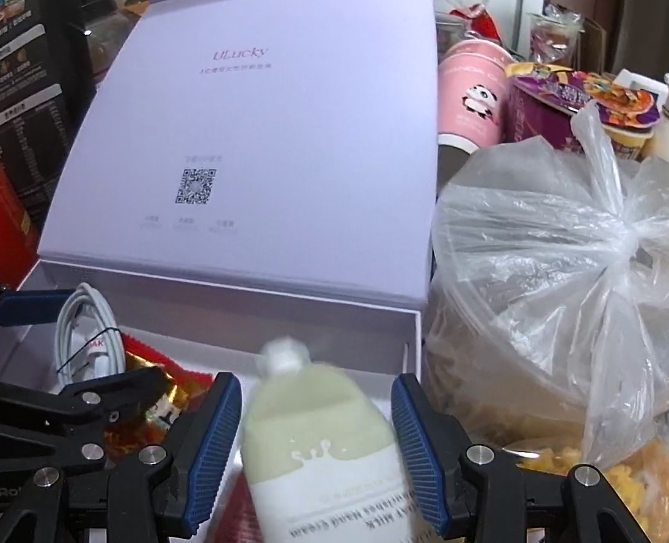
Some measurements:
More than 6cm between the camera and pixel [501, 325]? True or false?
True
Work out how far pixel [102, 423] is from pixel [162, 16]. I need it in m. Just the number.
0.273
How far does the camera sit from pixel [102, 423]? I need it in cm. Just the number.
10.3
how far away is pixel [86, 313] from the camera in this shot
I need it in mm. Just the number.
167
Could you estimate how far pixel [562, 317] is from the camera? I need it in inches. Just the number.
4.0
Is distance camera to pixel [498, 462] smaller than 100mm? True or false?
True
